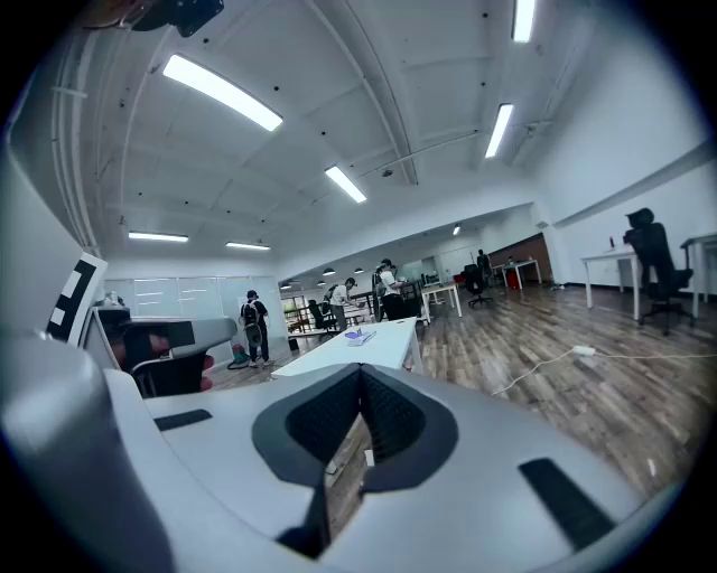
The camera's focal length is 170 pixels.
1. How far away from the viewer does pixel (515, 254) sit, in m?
4.34m.
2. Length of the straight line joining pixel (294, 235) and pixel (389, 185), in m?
3.30m.
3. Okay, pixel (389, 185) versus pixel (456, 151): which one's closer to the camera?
Pixel (456, 151).
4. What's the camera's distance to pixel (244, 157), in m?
2.09m.
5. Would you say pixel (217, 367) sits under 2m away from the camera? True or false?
False.
